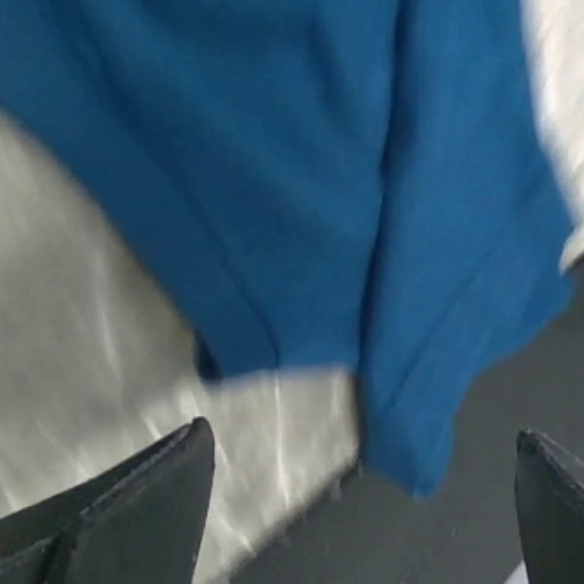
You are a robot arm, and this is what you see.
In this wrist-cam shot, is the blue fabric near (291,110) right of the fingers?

no

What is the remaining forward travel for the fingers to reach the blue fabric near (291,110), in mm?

111 millimetres.

